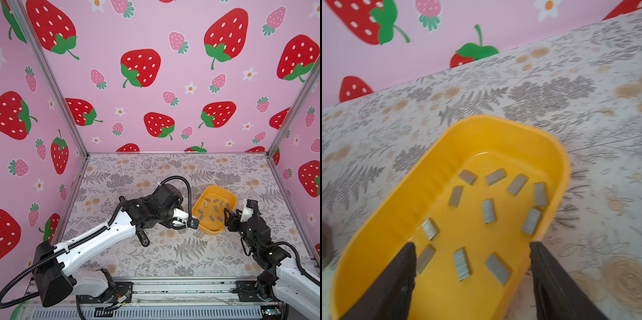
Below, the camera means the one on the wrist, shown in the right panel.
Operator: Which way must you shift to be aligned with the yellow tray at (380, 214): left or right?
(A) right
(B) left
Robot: B
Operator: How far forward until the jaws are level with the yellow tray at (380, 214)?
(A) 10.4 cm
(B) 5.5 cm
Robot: A
